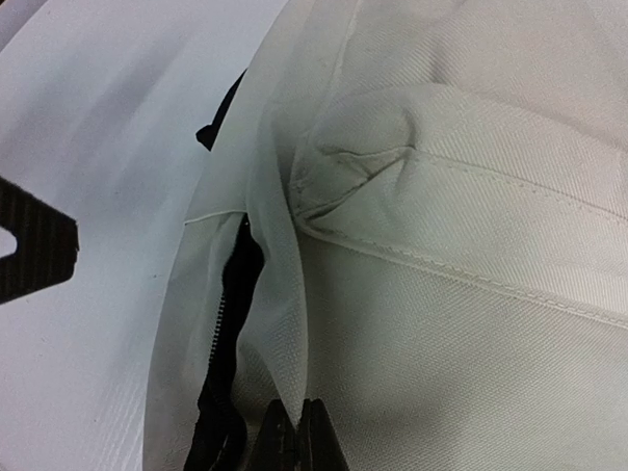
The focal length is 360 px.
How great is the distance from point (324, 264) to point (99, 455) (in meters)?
0.21

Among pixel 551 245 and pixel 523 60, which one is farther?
pixel 523 60

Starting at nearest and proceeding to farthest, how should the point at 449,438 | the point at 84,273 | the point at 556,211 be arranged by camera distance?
the point at 449,438 < the point at 556,211 < the point at 84,273

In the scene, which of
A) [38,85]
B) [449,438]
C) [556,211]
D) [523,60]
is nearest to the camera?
[449,438]

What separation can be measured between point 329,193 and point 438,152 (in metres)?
0.06

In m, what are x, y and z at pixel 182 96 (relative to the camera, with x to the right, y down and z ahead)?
(-0.110, -0.117, 0.272)

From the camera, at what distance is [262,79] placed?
0.590 feet

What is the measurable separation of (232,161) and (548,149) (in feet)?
0.56

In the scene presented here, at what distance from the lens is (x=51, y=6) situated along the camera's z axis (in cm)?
31.1

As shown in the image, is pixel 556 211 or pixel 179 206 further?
pixel 179 206

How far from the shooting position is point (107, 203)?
24.0 cm

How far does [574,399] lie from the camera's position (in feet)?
0.45

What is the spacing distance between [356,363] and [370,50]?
16.7cm

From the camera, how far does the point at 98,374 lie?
8.01 inches

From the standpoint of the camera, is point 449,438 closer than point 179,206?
Yes

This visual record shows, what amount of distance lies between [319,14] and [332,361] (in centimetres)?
19.5

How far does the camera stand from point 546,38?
0.19m

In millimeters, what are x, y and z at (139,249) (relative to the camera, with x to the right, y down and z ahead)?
(-122, 10, 232)

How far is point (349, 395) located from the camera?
149 millimetres

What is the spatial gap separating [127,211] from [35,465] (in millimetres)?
216

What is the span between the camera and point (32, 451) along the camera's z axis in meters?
0.18

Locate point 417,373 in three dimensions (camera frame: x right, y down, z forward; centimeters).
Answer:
(4.7, 6.3, 15.0)

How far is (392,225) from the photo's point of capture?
17.1cm
